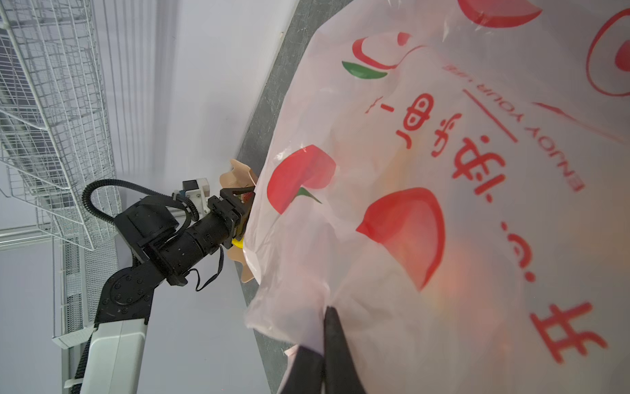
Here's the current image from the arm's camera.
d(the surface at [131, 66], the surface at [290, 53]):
274 mm
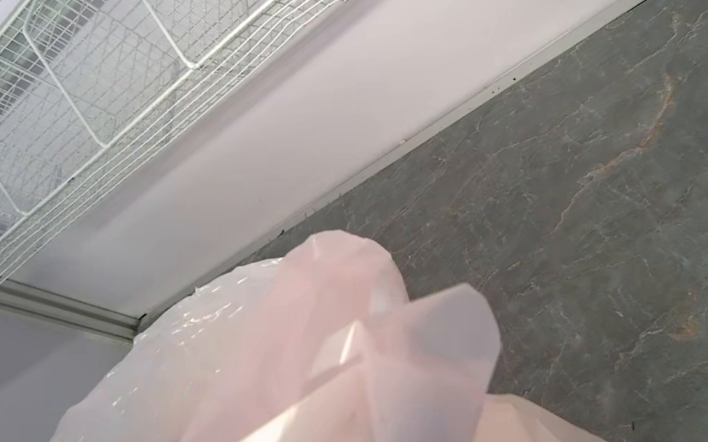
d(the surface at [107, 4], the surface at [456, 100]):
402 mm
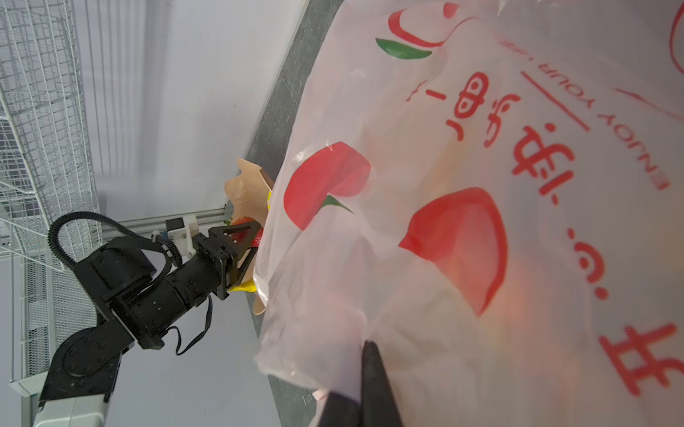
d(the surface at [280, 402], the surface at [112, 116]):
623 mm
